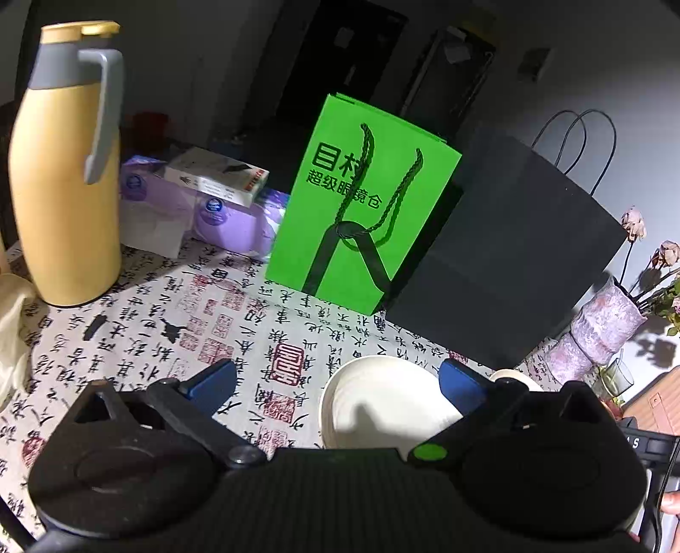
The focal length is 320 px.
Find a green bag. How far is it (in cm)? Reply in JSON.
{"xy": [361, 204], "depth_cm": 39.7}
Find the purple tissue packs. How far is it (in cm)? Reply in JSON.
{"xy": [212, 212], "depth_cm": 43.6}
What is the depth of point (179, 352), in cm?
32.6
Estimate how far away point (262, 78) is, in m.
3.007
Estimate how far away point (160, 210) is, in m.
0.414
